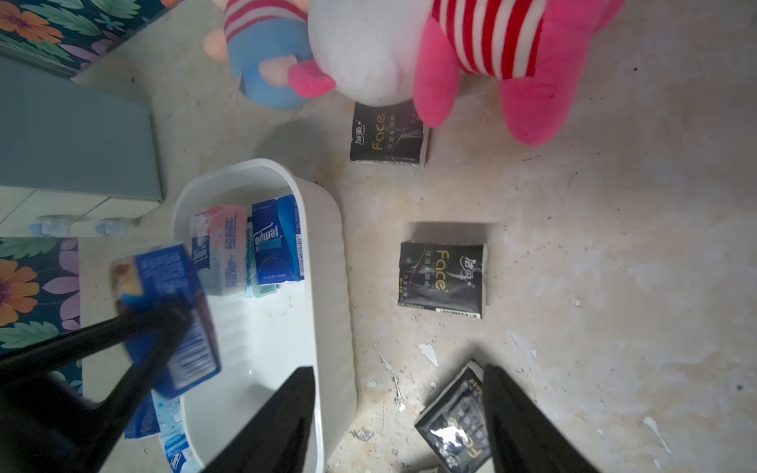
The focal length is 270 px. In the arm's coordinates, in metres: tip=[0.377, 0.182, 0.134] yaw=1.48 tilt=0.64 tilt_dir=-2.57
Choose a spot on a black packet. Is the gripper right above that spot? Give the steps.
Black packet: pixel (442, 280)
Going straight down, the gripper lands at: (447, 315)
Offset right in the picture ~ -0.002 m
Offset up in the picture ~ 0.023 m
Picture right, in the arm's axes = (cos(yaw), sin(yaw)) = (cos(1.48), sin(1.48)) = (0.091, 0.996)
Picture up, in the arm's axes = (-sin(yaw), cos(yaw)) = (-0.996, 0.091)
Move = offset right * picture right + offset up * picture up = -0.002 * (0.091, 0.996) + 0.023 * (-0.996, 0.091) = (-0.023, 0.000) m
Goal = tip + move = (0.377, 0.182) + (-0.023, 0.000) = (0.354, 0.182) m
Distance to move = sqrt((-0.023)**2 + 0.000**2) = 0.023 m
Lined up (within 0.02 m)? 0.023 >= 0.02, so no
